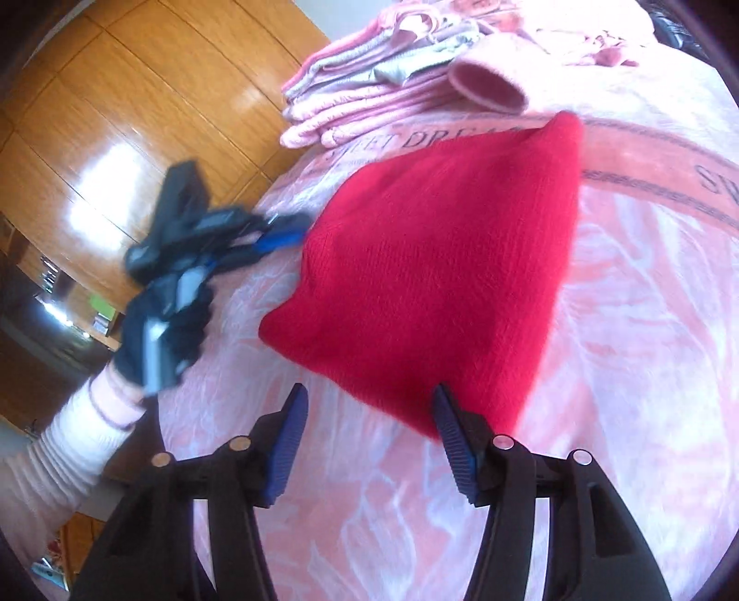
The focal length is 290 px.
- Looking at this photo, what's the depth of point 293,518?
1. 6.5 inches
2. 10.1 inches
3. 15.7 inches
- 1
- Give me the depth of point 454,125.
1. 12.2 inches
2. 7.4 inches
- 1
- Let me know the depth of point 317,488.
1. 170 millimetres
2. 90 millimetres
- 1
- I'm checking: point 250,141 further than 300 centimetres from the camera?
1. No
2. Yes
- 1
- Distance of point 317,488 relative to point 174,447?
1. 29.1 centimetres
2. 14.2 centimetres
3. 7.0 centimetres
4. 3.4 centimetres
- 1
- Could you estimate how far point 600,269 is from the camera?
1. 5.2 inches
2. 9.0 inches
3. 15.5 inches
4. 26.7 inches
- 1
